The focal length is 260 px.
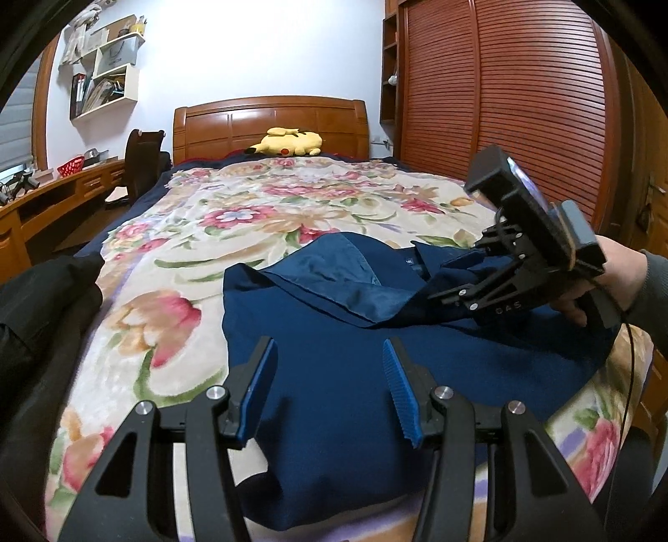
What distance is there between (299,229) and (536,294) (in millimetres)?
464

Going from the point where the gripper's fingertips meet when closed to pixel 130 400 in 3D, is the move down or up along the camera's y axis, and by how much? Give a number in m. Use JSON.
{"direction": "down", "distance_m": 0.081}

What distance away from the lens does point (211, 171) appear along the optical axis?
1260mm

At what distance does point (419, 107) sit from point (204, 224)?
1.464m

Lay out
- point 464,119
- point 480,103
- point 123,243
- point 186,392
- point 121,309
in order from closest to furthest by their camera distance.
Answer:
point 186,392 → point 121,309 → point 123,243 → point 480,103 → point 464,119

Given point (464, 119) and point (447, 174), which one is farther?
point (447, 174)

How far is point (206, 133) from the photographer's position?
4.621 feet

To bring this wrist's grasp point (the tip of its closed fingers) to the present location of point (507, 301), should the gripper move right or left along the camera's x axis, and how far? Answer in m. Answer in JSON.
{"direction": "right", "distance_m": 0.121}

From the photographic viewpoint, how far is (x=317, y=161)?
1.450 meters

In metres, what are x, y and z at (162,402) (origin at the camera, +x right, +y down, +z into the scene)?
(-0.151, 0.112, 0.172)

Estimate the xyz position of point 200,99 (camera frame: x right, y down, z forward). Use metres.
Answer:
(-0.944, -1.275, 1.333)

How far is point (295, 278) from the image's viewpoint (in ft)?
0.993

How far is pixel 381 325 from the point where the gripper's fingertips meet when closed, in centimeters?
10.9

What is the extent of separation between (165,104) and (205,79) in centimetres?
34.4

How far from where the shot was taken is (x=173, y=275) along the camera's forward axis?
13.95 inches

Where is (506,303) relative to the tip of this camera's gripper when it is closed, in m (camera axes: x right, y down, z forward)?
(0.121, -0.016, 0.017)

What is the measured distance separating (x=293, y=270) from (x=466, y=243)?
38.0 centimetres

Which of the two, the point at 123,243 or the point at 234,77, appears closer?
the point at 123,243

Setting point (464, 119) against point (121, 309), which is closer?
point (121, 309)

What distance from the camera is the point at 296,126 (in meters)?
1.585

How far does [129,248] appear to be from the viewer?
0.450 meters

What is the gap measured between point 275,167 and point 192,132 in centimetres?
75.0

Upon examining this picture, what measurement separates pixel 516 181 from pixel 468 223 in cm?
56.9

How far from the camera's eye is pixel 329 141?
1.691 meters

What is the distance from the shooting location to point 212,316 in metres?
0.279

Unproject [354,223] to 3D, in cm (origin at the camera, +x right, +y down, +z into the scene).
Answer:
(5.1, -12.0, 56.9)

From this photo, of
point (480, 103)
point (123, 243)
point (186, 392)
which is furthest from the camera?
point (480, 103)
